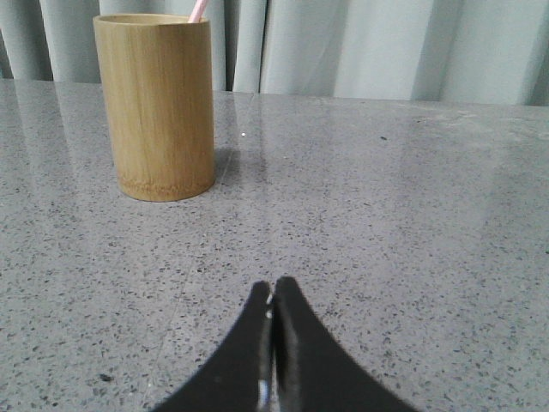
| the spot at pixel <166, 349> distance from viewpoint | 7.8 inches |
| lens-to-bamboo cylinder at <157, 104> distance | 11.5 inches |
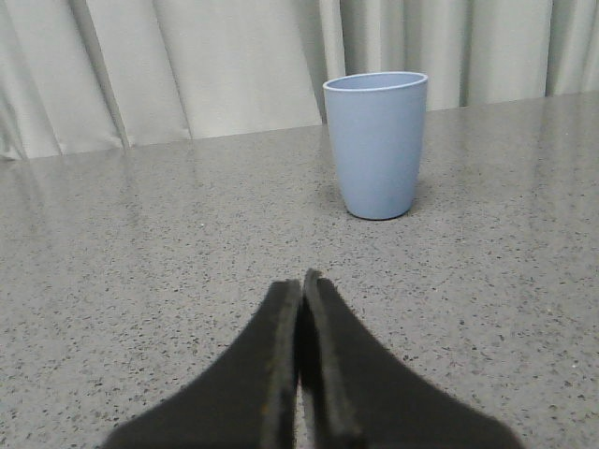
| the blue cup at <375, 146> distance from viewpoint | 13.0 inches |
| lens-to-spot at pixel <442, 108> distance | 27.8 inches |
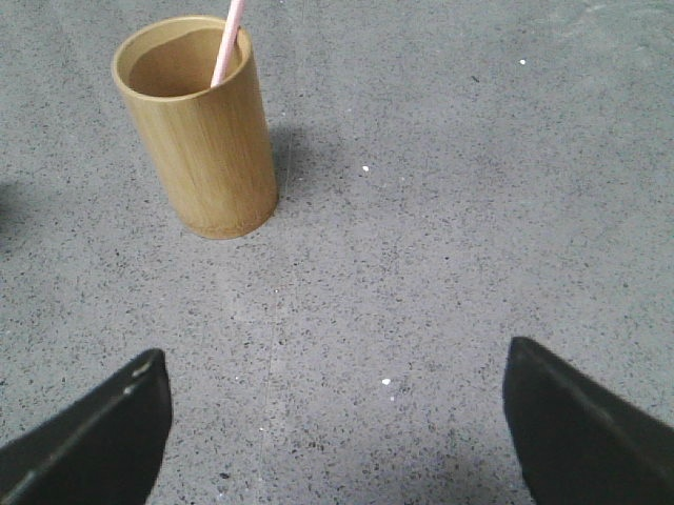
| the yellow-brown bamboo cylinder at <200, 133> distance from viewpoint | 11.7 inches |
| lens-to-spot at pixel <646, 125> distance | 17.5 inches |
